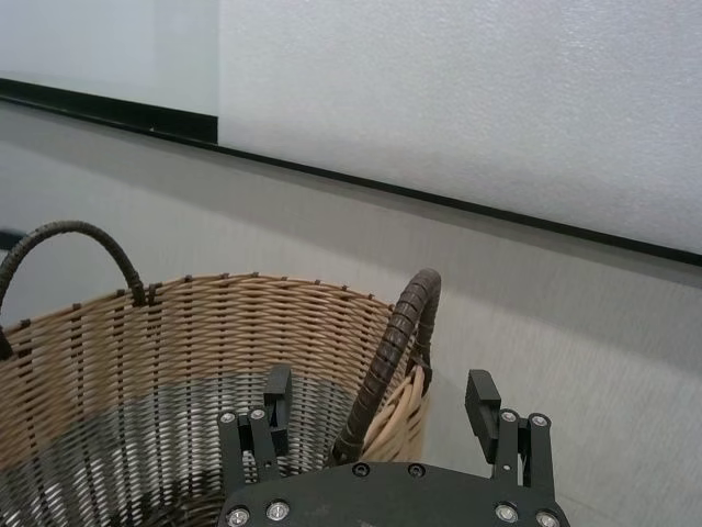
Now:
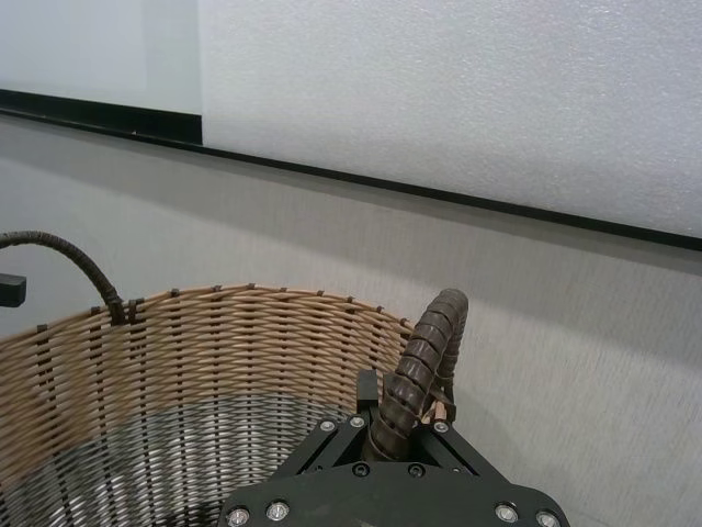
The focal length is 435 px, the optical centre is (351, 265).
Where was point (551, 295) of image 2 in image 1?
[529, 292]
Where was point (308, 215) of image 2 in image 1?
[314, 213]
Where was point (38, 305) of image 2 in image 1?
[48, 290]
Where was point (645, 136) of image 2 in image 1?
[611, 154]
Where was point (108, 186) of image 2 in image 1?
[123, 178]
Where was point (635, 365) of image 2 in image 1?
[600, 355]
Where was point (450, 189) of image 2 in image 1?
[443, 194]
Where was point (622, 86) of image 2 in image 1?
[593, 110]
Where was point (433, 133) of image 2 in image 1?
[430, 143]
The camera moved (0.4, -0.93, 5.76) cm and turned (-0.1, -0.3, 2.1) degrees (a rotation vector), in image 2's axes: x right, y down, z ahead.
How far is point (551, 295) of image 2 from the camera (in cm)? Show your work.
In image 1: (529, 292)
Lens distortion: small
Corrected for the turn = (529, 292) rotated by (0.1, 0.3, -2.1) degrees = (533, 285)
Disparity in x = 533 − 551 = -18 px
Pixels from centre = 533 − 351 = 182 px
Depth = (focal length × move right − pixels from centre × move ahead) ÷ disparity = (435 × 0.4 − 182 × 5.76) ÷ (-18) = (174 − 1048.32) ÷ (-18) = -874.32 ÷ (-18) = 48.6 cm
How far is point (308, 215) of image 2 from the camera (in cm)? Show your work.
In image 1: (314, 213)
Lens distortion: small
Corrected for the turn = (314, 213) rotated by (0.1, 0.3, -2.1) degrees = (314, 214)
Disparity in x = 314 − 308 = 6 px, too small to triangulate
Depth by eye ≈ 64.4 cm
